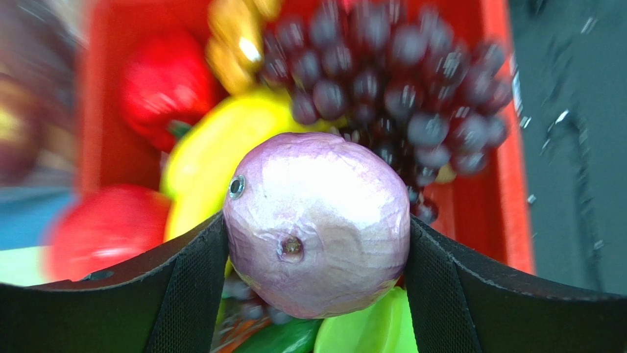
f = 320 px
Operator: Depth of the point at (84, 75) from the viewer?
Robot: I'd say 0.228 m.
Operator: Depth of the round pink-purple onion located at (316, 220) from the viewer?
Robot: I'd say 0.118 m.
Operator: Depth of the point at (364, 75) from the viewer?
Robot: I'd say 0.166 m.
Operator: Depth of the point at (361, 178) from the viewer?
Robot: I'd say 0.122 m.
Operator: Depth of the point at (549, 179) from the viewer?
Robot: I'd say 0.250 m.
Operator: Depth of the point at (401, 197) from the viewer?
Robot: I'd say 0.127 m.
